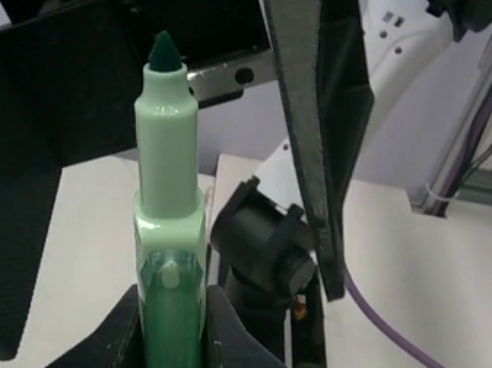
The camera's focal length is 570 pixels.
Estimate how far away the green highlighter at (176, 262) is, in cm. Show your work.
Physical size ≈ 1.2 cm
Edge pixels: (137, 262), (205, 262)
Size in the image = 205 - 137 = 68 px
Depth = focal length * physical size / size in the image = 570 * 1.2 / 68 = 10.1 cm
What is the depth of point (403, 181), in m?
0.801
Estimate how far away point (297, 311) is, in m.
0.589
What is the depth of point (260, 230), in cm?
46.6
